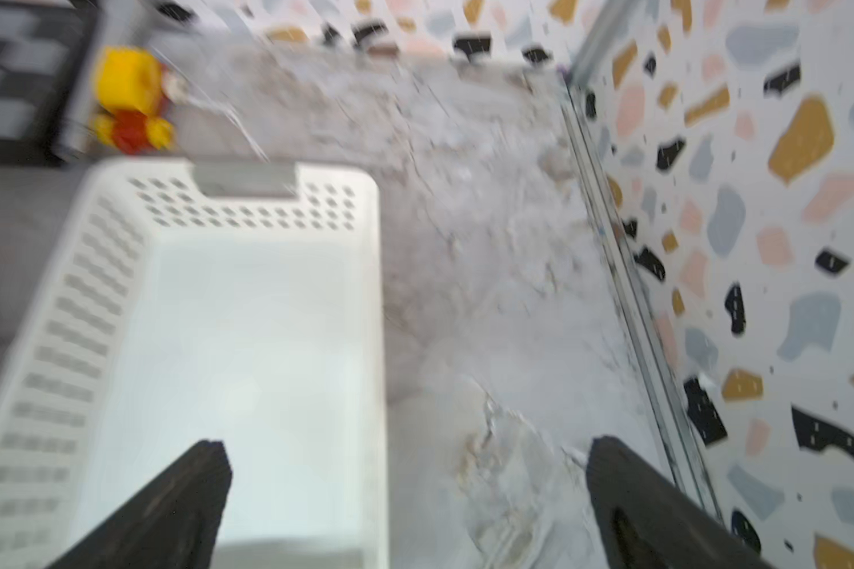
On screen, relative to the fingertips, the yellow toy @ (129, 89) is higher.
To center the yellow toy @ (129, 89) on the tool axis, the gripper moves 257 mm left and 46 mm up.
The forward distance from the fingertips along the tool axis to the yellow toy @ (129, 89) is 305 mm.
